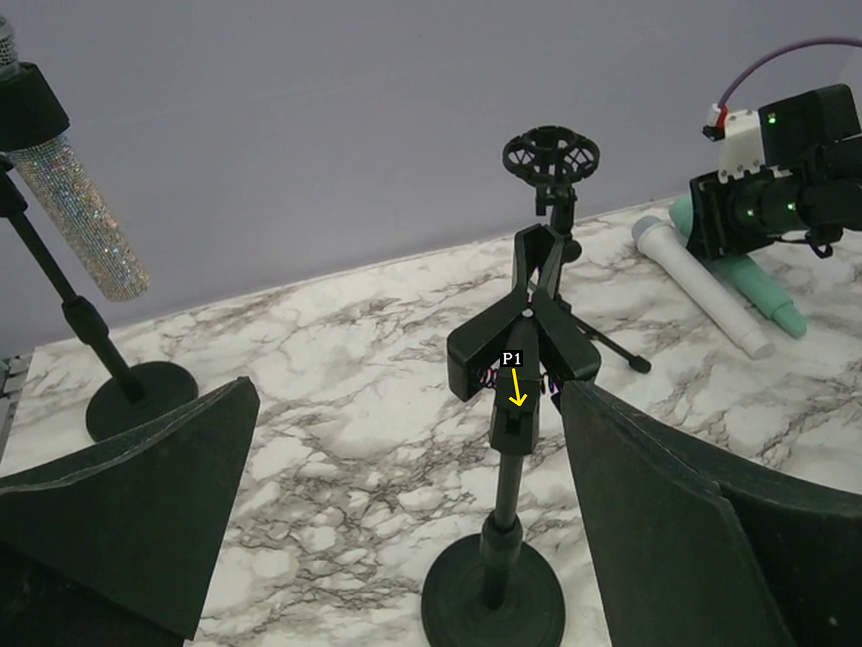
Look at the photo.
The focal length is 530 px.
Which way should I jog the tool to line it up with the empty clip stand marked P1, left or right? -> right
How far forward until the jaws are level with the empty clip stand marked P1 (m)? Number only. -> 0.016
